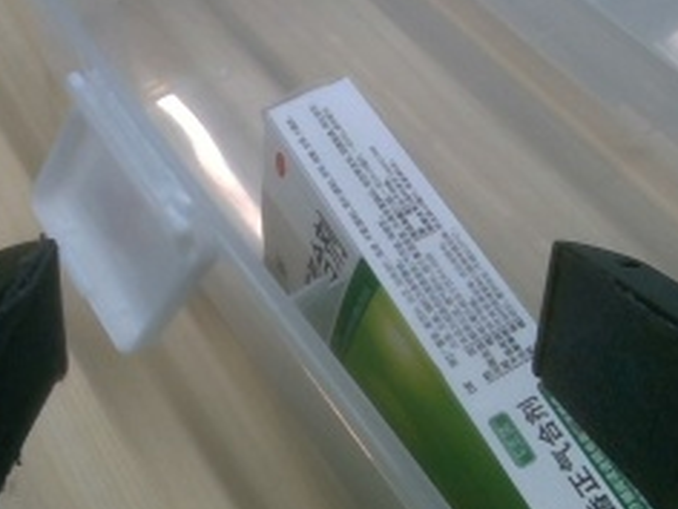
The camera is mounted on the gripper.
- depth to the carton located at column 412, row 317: 15 cm.
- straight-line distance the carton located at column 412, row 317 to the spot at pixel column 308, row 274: 6 cm.
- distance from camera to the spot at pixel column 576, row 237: 28 cm.
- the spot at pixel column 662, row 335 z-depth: 8 cm.
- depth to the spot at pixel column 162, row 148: 16 cm.
